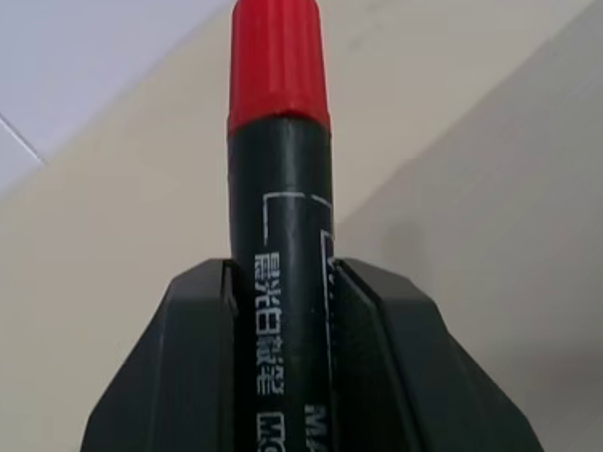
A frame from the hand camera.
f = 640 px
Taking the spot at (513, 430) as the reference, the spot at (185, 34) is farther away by 48.9 cm.
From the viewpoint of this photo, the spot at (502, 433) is 6.4 cm away.
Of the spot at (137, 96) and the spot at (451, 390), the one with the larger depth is the spot at (137, 96).
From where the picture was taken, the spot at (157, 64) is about 56.0 cm away.
